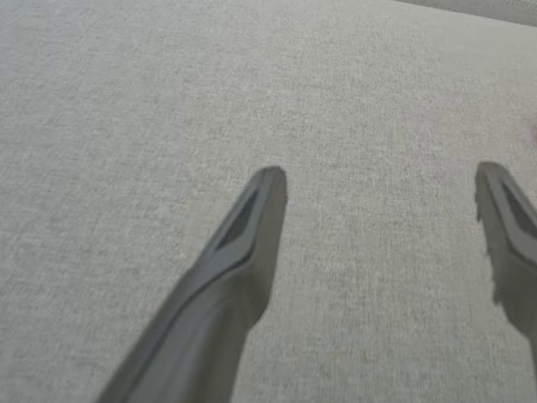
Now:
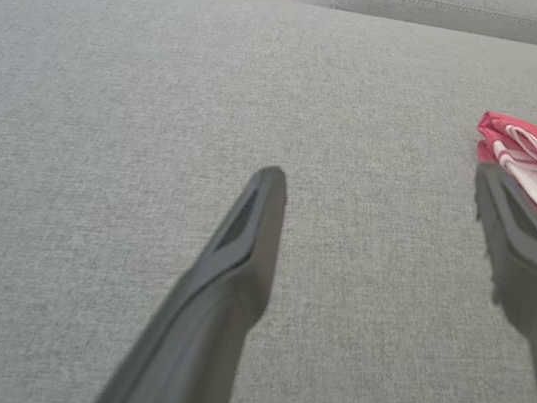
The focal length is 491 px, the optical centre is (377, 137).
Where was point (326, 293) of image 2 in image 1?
[398, 269]
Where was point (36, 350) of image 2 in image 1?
[131, 310]
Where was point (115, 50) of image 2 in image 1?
[184, 34]
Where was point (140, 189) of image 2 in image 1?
[218, 164]
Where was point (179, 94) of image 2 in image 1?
[247, 76]
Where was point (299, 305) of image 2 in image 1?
[373, 279]
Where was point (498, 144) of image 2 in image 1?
out of view
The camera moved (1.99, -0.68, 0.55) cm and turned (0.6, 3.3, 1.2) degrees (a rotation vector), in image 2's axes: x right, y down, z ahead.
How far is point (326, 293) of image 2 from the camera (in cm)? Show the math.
Match in image 1: (398, 269)
Lens distortion: small
Without the rotation = (398, 269) rotated by (-0.6, -3.3, -1.2) degrees = (373, 274)
Shift in x = 373 - 326 = 47 px
Pixels from centre = 373 - 377 = -4 px
Depth = (focal length * move right - pixels from centre * move ahead) / shift = (491 * 1.99 - (-4) * 0.55) / 47 = (977.09 - (-2.2)) / 47 = 979.29 / 47 = 20.8 cm
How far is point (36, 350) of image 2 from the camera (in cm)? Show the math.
Match in image 1: (131, 310)
Lens distortion: too large to triangulate
Estimated depth ≈ 16.8 cm
